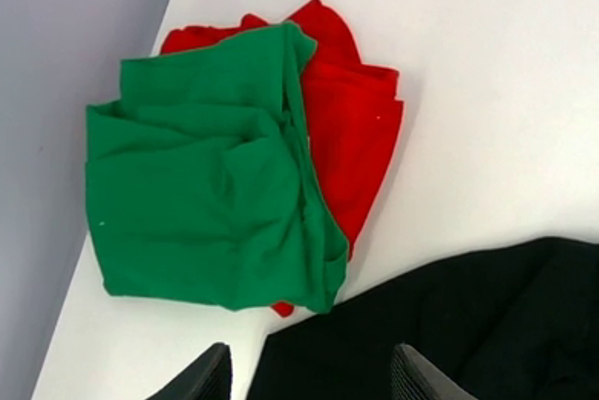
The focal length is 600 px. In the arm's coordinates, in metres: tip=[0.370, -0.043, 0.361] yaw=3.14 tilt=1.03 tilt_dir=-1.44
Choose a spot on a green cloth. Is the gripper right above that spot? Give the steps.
Green cloth: pixel (207, 212)
Spot straight below the gripper: (406, 368)
Error right in the image ~ -0.154 m
Error up in the image ~ 0.126 m
Image right, in the arm's axes = (cos(yaw), sin(yaw)) = (cos(3.14), sin(3.14)) = (-1.000, 0.002)
Image up, in the arm's axes = (-sin(yaw), cos(yaw)) = (-0.002, -1.000)
Move = error right * image right + error up * image up = -0.154 * (-1.000, 0.002) + 0.126 * (-0.002, -1.000) = (0.154, -0.126) m
Target = tip + move = (0.370, -0.043) + (0.154, -0.126) = (0.524, -0.169) m
Length of the move = sqrt(0.154**2 + (-0.126)**2) = 0.199 m
Lined up (within 0.02 m)? 0.199 >= 0.02, so no
